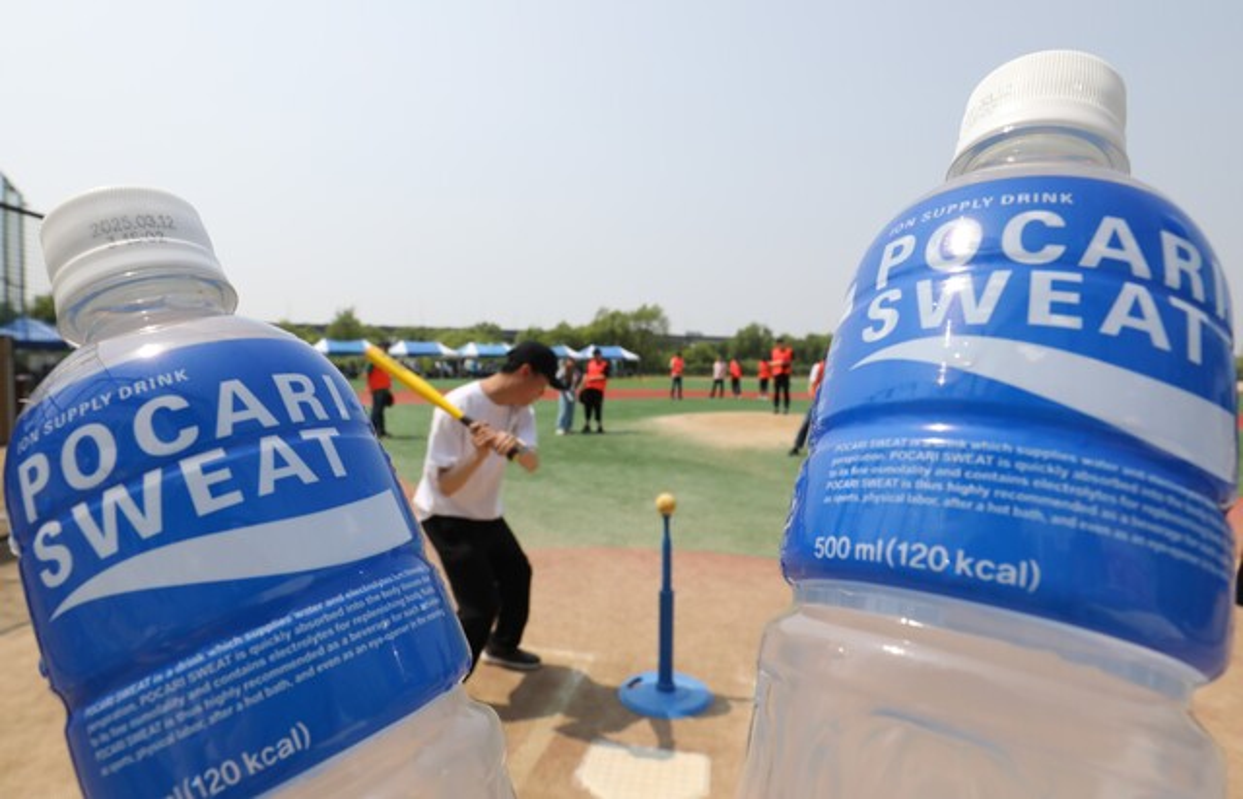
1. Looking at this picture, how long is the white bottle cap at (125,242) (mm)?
39
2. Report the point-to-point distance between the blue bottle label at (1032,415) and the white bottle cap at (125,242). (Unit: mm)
204
